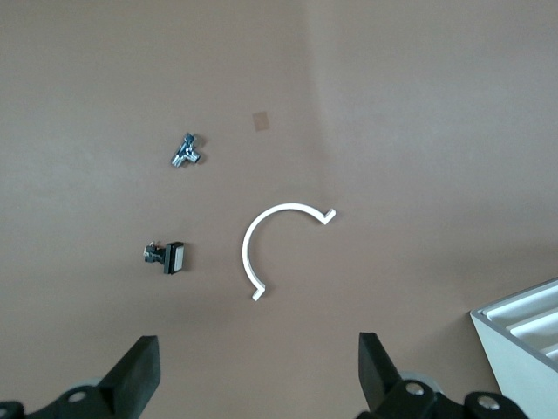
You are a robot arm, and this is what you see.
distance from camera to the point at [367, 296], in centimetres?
That's 58.2 cm.
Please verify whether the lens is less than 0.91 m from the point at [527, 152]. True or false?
True.
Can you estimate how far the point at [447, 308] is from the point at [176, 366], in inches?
Just about 19.2 in.
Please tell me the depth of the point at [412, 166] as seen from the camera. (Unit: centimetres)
About 56.3 cm.
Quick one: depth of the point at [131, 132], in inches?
That's 22.2 in.
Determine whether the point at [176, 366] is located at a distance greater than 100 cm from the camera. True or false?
False.
